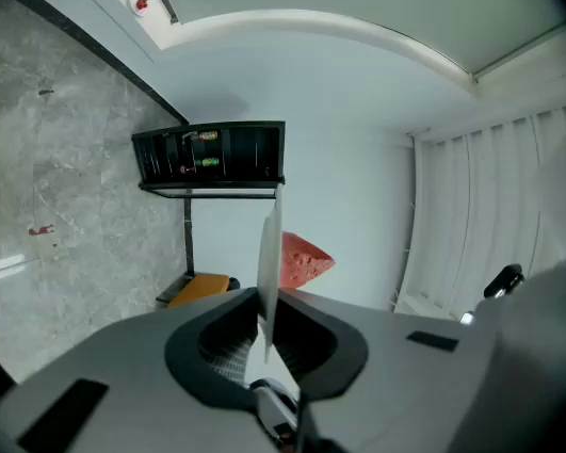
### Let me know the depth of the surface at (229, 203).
I'd say 156.7 cm.

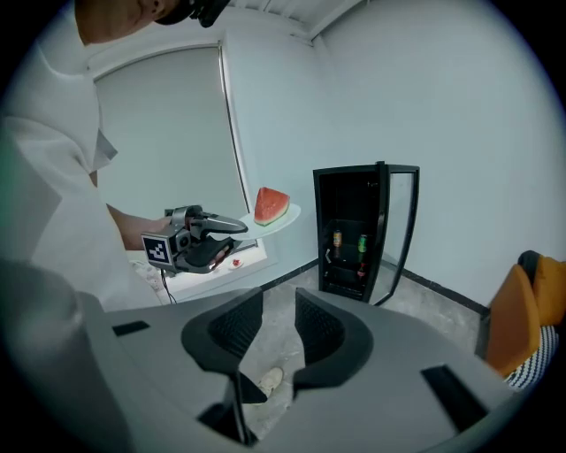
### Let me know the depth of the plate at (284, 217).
I'd say 27.1 cm.

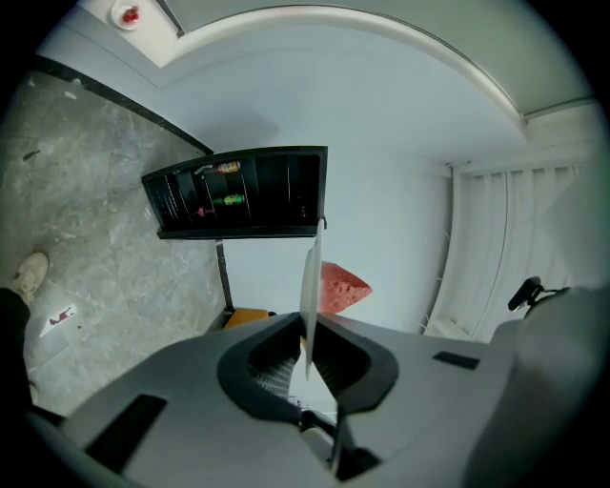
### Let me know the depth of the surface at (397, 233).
I'd say 129.0 cm.

